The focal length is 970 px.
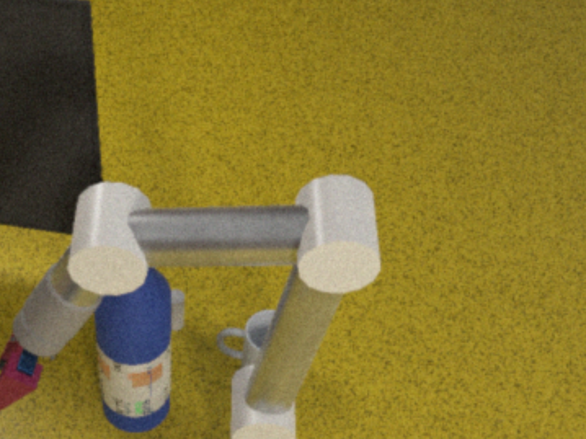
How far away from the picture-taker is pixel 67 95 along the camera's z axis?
1.13 m

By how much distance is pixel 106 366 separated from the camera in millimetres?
1125

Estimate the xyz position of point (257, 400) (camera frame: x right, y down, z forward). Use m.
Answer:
(-0.037, 0.186, 0.993)

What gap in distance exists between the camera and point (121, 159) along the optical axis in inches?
60.84

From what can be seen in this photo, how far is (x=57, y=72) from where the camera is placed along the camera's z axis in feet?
3.62

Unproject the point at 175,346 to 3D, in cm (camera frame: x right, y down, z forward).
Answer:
(-16.0, 17.4, 131.5)

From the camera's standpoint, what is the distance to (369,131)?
1647 millimetres

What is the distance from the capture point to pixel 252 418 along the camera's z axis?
1000 mm

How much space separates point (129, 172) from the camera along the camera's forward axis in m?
1.53

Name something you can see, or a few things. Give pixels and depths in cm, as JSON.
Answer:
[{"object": "bottle", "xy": [136, 354], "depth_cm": 109.0}]

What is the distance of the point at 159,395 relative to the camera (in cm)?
117.9

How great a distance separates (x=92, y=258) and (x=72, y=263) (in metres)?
0.02
